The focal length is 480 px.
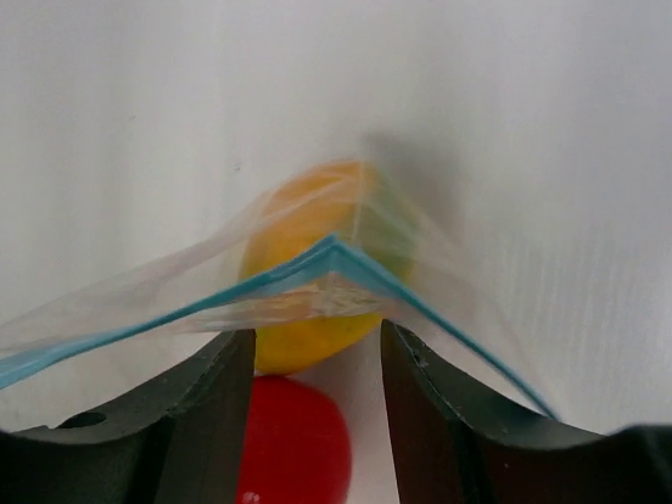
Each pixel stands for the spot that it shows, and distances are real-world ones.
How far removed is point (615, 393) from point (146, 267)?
255 mm

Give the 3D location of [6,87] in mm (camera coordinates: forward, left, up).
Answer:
(336, 235, 118)

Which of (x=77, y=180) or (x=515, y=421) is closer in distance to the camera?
(x=515, y=421)

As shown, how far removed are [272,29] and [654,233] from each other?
0.20 m

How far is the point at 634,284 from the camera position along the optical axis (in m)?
0.19

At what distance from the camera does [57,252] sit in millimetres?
324

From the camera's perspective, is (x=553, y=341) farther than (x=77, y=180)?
No

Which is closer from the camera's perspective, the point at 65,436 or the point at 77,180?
the point at 65,436

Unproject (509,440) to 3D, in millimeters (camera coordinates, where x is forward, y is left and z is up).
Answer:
(60, -22, -24)

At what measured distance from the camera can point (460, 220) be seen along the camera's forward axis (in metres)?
0.21

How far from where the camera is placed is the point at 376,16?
0.22 metres

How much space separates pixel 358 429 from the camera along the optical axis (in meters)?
0.24

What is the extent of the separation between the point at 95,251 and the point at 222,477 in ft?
0.83

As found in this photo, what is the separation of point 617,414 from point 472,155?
0.403ft

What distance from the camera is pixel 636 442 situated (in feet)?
0.11

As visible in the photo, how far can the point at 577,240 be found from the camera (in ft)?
0.64

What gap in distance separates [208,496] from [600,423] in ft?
0.57

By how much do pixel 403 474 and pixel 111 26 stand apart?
0.31 metres

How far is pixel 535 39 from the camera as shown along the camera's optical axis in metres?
0.20

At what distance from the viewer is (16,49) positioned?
0.33m

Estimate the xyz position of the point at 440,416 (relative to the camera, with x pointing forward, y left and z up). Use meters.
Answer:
(0.077, -0.017, -0.027)

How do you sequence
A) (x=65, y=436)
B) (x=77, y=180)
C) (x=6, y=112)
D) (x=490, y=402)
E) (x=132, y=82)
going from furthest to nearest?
(x=6, y=112), (x=77, y=180), (x=132, y=82), (x=490, y=402), (x=65, y=436)

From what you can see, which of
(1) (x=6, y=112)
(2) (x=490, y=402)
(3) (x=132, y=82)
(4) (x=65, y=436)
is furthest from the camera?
(1) (x=6, y=112)
